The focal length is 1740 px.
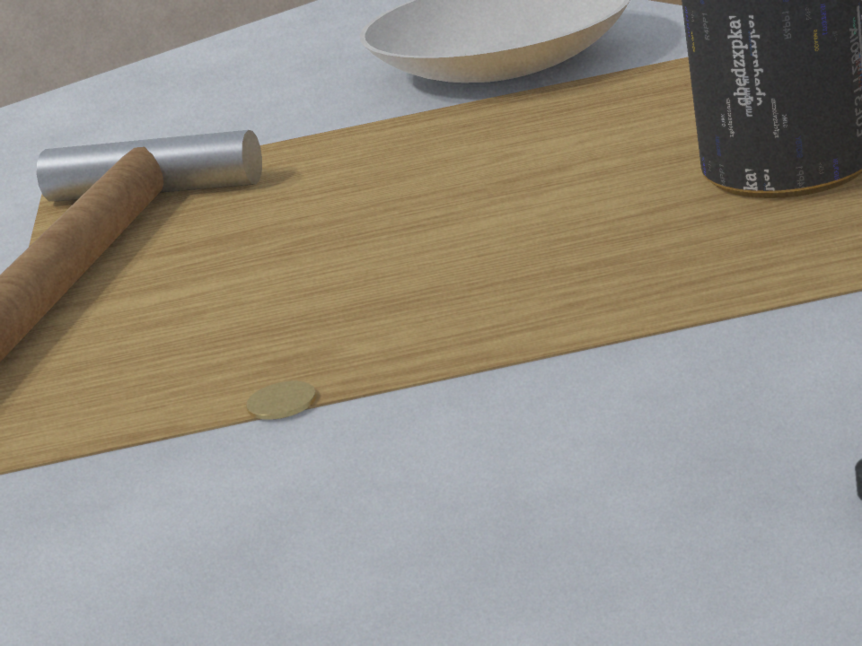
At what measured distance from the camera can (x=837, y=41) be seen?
0.692 metres

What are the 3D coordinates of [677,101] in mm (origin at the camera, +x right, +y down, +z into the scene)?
(121, -109, 853)

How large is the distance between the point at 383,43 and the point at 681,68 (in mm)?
175

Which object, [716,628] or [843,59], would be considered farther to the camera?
[843,59]

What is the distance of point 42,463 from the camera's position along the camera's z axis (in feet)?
2.029

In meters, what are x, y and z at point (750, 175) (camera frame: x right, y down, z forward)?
(0.132, -0.061, 0.717)

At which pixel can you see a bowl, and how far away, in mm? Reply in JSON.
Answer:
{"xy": [487, 33], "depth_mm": 1004}

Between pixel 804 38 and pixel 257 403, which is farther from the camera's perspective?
pixel 804 38

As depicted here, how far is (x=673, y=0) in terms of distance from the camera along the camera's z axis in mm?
3386

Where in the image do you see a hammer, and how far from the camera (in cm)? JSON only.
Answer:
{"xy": [109, 208], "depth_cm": 79.5}

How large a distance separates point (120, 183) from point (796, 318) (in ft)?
1.127

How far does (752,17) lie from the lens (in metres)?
0.686

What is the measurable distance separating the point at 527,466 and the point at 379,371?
98 mm

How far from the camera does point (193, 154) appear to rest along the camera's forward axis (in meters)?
0.842

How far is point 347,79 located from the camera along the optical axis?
3.253ft

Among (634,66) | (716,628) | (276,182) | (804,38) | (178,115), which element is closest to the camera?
(716,628)

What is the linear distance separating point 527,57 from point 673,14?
13.9 centimetres

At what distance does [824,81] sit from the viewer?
69.6 cm

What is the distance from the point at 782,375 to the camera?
1.917 feet
